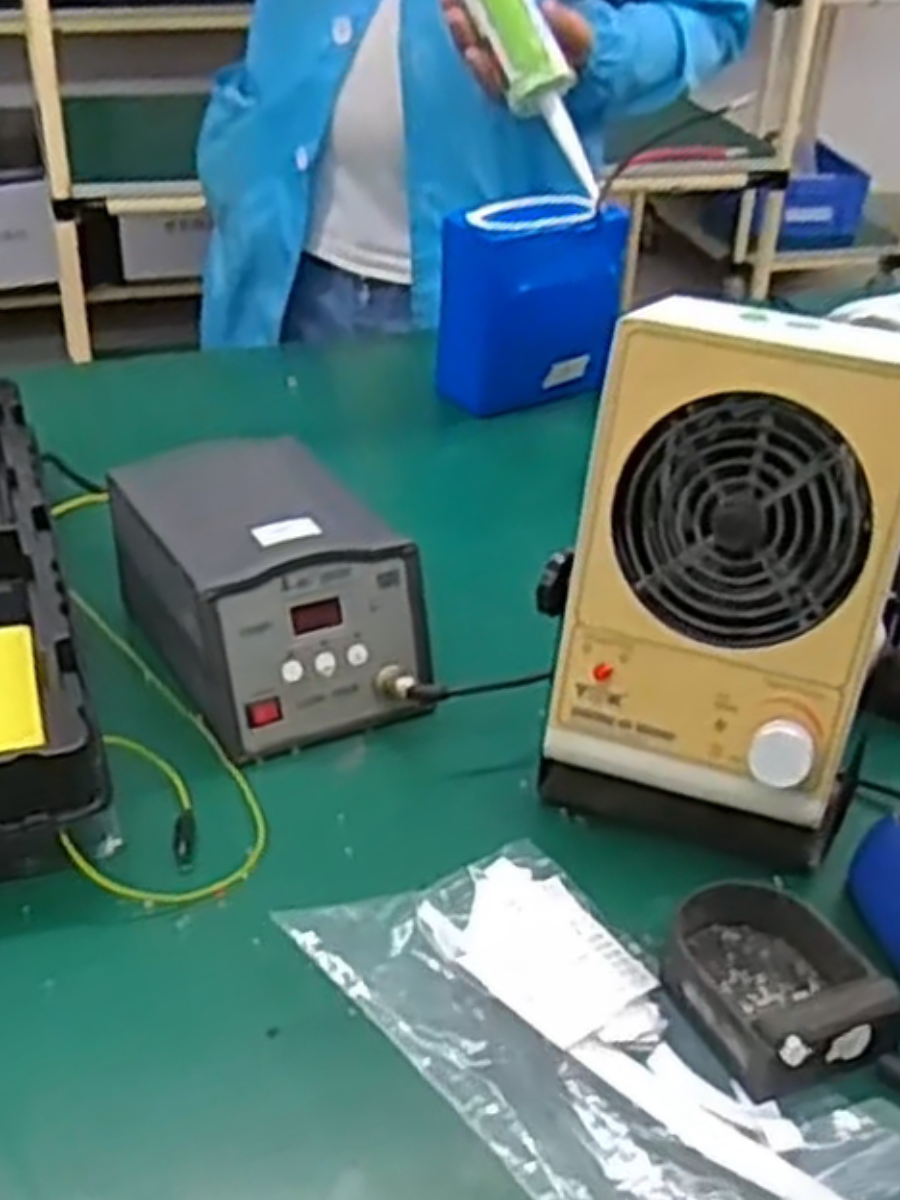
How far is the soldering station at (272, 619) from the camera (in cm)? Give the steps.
Edge pixels: (220, 440), (302, 752)
True size ~ 19.1 cm
Apparent size = sqrt((302 - 220)**2 + (752 - 440)**2) = 323 px
Focal length ~ 1340 px
Depth = focal length * true size / apparent size = 1340 * 19.1 / 323 = 79.2 cm
